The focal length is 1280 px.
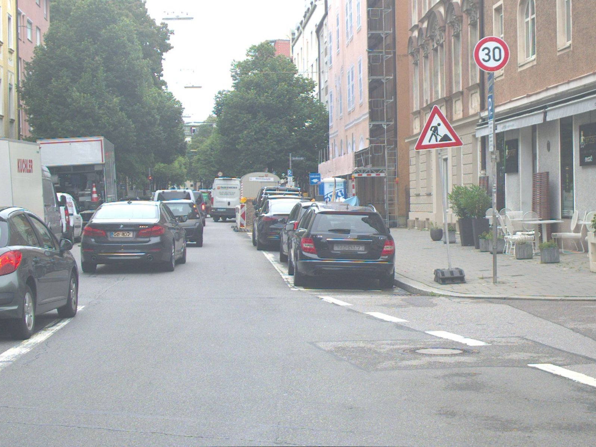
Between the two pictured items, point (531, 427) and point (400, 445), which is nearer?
point (400, 445)

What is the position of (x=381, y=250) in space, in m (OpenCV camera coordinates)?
(1.42, 0.45, 21.59)

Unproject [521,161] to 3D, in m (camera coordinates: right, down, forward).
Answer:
(6.20, -1.72, 35.47)

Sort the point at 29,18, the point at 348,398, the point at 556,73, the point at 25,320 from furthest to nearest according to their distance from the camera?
1. the point at 29,18
2. the point at 556,73
3. the point at 25,320
4. the point at 348,398

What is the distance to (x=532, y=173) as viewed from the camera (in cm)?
3427

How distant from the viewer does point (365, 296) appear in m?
20.1

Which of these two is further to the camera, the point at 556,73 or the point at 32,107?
the point at 32,107

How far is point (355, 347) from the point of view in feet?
42.6

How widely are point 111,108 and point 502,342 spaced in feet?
176

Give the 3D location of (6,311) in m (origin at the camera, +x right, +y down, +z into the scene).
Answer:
(-3.06, 0.92, 13.37)

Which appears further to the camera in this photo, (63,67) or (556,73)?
(63,67)

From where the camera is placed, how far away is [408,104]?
57.3m

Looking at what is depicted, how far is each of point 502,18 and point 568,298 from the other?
67.1ft

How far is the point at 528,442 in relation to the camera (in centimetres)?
806

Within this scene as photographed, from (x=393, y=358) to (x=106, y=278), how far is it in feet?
41.9

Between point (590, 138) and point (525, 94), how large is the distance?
6.26 metres

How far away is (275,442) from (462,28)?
37166 millimetres

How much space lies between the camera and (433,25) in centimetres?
5024

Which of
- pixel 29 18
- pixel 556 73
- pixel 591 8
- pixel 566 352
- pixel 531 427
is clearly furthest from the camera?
pixel 29 18

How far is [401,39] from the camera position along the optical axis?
60.6 metres

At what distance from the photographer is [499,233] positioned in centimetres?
3103

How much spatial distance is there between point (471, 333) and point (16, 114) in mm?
56161

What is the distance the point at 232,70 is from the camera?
258ft
